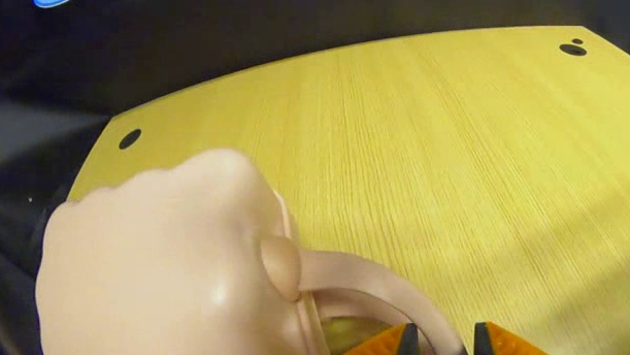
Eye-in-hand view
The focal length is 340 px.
Give a pixel on a wooden table, and its distance along the optical axis in cm.
(531,194), 29 cm

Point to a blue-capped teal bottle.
No blue-capped teal bottle visible.

